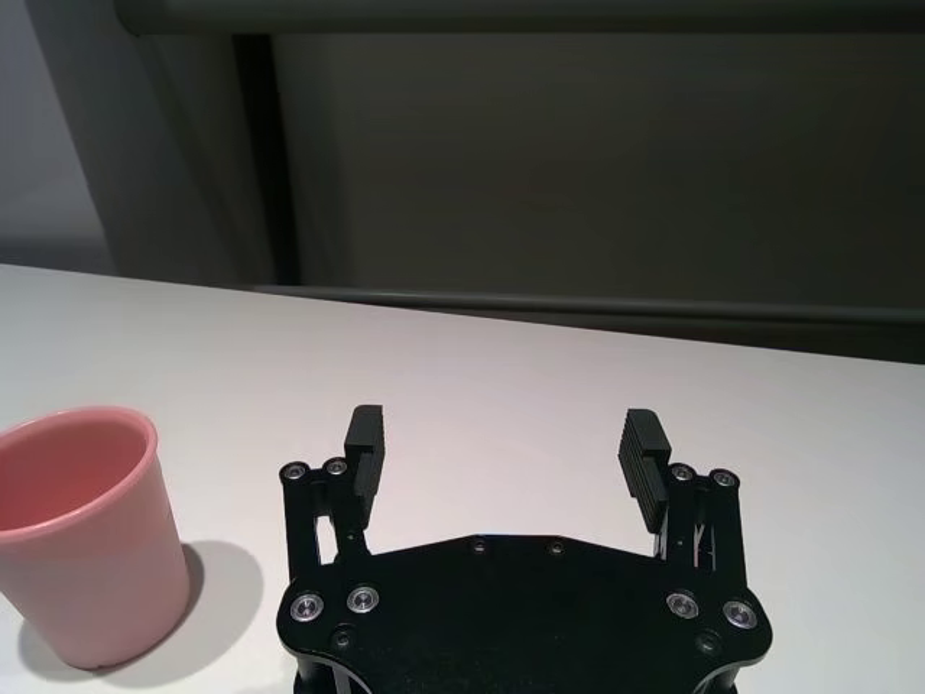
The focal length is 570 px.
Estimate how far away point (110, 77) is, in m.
0.597
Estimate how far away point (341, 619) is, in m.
0.102
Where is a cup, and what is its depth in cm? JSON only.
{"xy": [85, 535], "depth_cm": 18.6}
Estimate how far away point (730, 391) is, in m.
0.380
